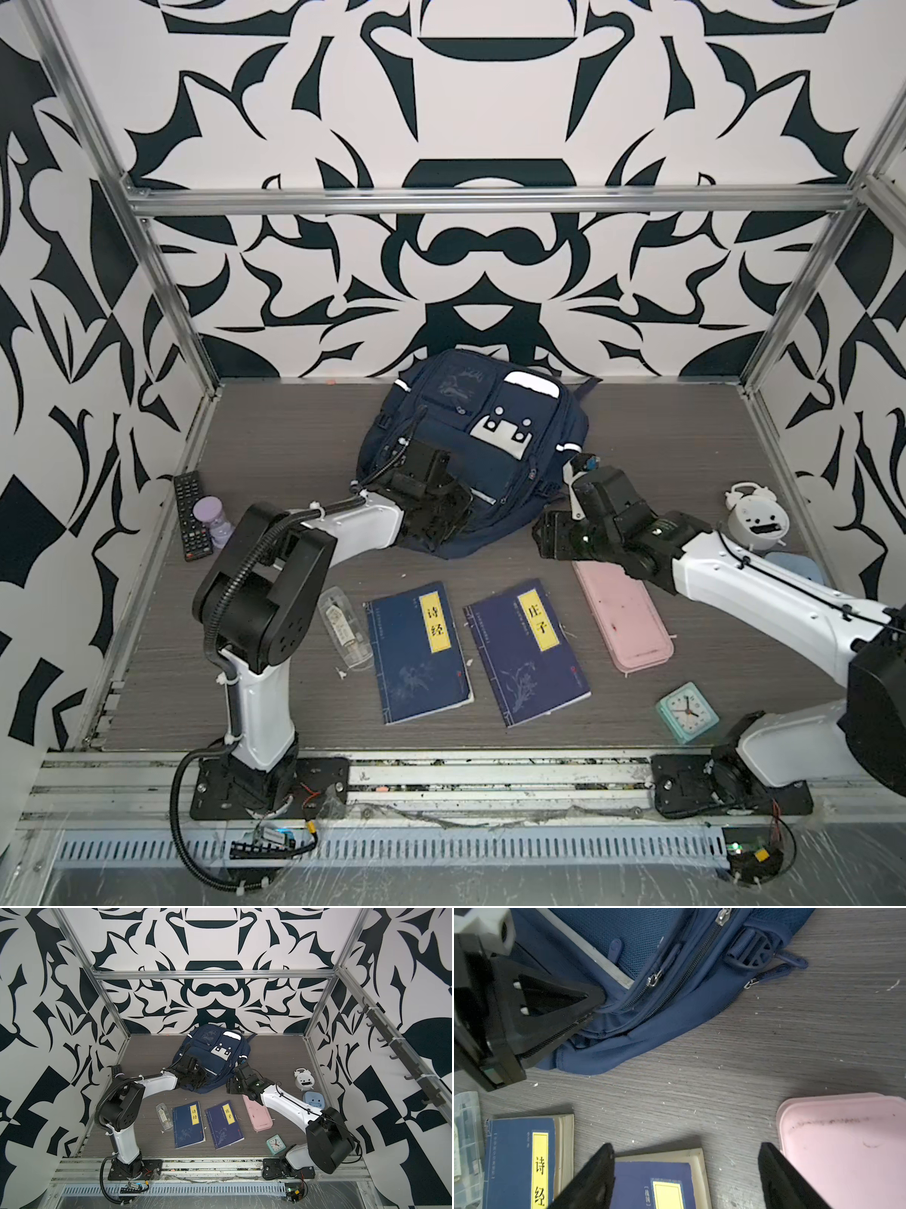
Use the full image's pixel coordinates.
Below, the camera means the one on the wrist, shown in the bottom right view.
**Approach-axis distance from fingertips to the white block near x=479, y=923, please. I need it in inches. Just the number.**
4.6

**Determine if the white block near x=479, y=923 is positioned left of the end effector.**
yep

